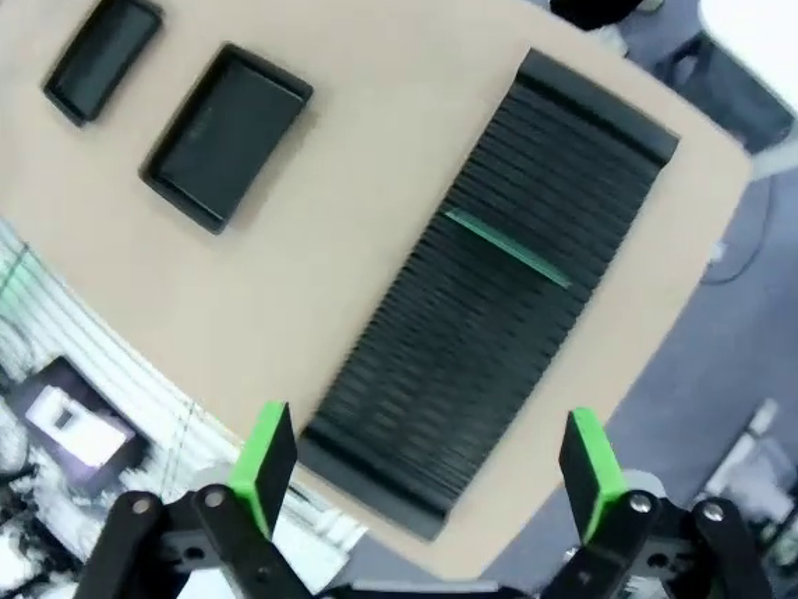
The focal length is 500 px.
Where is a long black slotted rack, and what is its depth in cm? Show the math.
Pixel: (497, 292)
Edge pixels: (412, 253), (562, 342)
Size in the image = √((562 − 412)² + (342 − 253)²) = 174 px
Physical size ≈ 17.4 cm
Depth = focal length × physical size ÷ size in the image = 500 × 17.4 ÷ 174 = 50.0 cm
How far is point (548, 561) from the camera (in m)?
1.39
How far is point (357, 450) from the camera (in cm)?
49.1
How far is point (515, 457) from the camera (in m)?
0.50
